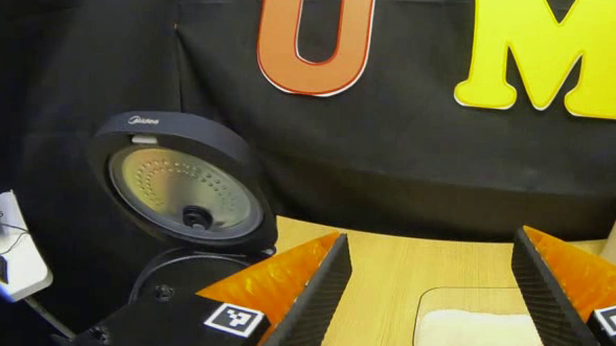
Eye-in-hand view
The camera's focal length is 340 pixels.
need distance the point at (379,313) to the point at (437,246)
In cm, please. 22.7 cm.
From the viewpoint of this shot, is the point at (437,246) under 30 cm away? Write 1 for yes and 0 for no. 0
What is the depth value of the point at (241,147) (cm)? 32.4 cm.
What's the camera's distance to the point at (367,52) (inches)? 21.8 in.
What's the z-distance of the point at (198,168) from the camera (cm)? 33.3 cm.
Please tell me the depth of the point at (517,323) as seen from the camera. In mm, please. 372 mm.
